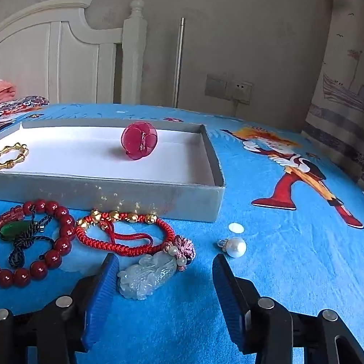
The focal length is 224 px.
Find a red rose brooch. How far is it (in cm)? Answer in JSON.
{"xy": [139, 141], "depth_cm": 23.9}
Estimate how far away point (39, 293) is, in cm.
10.7
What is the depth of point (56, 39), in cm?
75.7
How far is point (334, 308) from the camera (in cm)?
10.6
